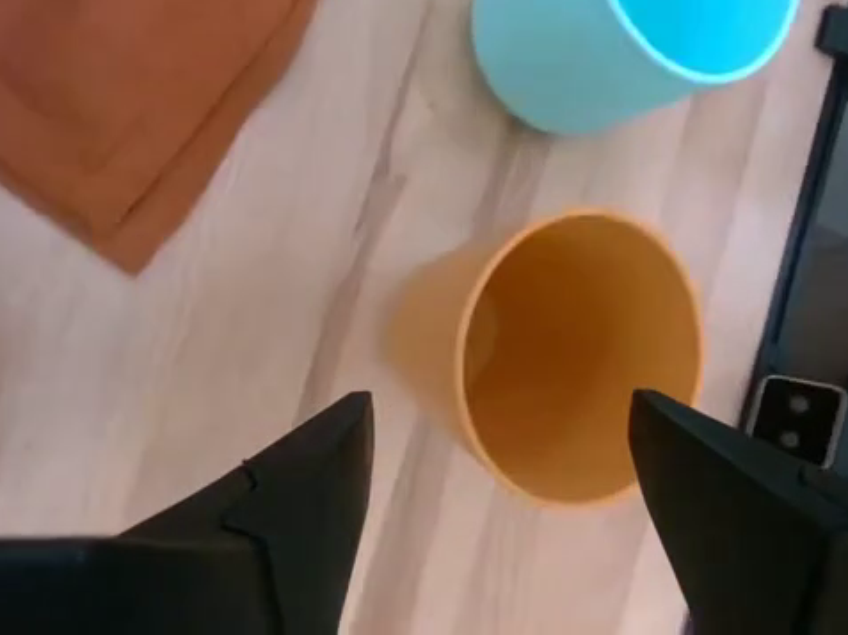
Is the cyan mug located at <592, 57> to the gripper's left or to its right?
right
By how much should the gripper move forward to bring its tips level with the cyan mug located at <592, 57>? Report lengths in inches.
4.0 in
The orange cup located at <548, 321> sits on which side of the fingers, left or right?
right
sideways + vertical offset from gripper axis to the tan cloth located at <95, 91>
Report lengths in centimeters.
left by 12.5 cm and up by 6.2 cm
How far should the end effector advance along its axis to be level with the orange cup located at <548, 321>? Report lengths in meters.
0.104 m
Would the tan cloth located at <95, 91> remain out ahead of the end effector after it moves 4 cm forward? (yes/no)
yes
